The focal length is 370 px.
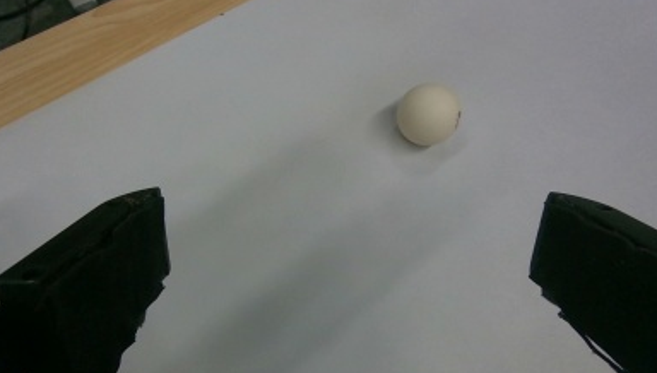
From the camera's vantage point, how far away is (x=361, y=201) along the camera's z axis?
240 millimetres

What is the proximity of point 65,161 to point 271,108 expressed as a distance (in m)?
0.14

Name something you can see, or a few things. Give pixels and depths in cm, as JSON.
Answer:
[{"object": "white ball", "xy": [428, 113], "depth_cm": 23.0}]

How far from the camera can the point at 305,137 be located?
258 mm

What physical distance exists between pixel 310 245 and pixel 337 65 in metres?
0.14

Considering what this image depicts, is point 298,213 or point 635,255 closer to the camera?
point 635,255

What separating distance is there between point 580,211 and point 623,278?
0.01 m

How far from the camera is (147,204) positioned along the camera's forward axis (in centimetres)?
7.8

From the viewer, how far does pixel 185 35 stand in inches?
11.48

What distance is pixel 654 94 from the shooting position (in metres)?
0.29

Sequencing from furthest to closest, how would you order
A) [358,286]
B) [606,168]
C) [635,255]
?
[606,168] → [358,286] → [635,255]

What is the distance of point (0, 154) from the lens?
0.24 metres

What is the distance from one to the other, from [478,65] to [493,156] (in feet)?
0.27

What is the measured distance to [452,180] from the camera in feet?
0.82

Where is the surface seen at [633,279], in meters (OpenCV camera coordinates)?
(0.051, 0.016, 0.064)

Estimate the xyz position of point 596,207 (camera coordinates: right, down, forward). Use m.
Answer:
(0.053, 0.004, 0.075)

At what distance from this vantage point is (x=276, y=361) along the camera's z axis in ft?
0.65

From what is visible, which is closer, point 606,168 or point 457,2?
point 606,168
